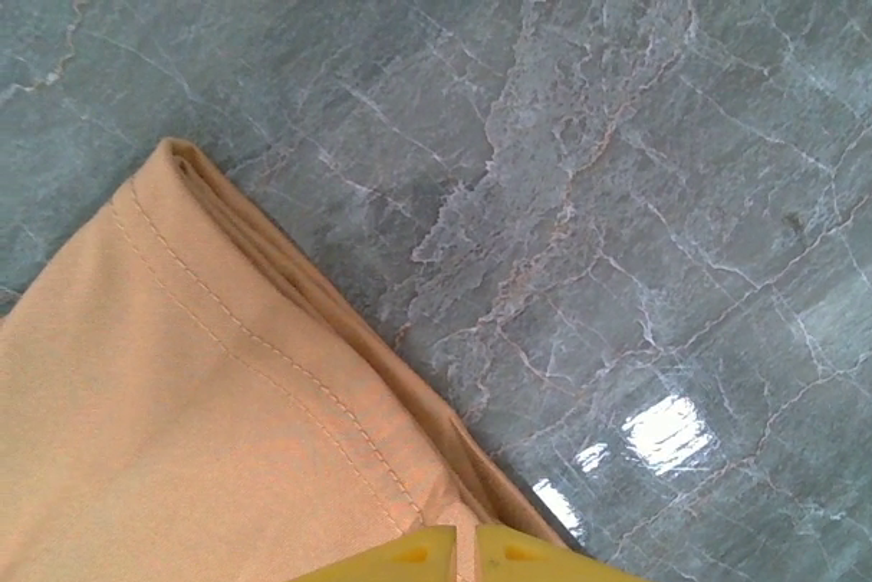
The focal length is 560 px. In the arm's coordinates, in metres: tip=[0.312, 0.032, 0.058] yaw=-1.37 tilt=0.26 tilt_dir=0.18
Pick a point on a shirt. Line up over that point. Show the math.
Shirt: at (186, 476)
Going straight down, the gripper lands at: (466, 471)
Gap right in the picture: about -0.065 m
Gap up in the picture: about -0.003 m
Picture right, in the arm's axes = (cos(yaw), sin(yaw)) = (cos(-1.37), sin(-1.37)) = (0.199, -0.980)
Picture up, in the arm's axes = (-sin(yaw), cos(yaw)) = (0.980, 0.199)
Move = gap right * picture right + gap up * picture up = -0.065 * (0.199, -0.980) + (-0.003) * (0.980, 0.199) = (-0.016, 0.063) m
Goal = tip + move = (0.312, 0.032) + (-0.016, 0.063) = (0.296, 0.095) m
Distance to move = sqrt((-0.016)^2 + 0.063^2) = 0.065 m
Lined up before the move (within 0.02 m)? 0.065 >= 0.02, so no
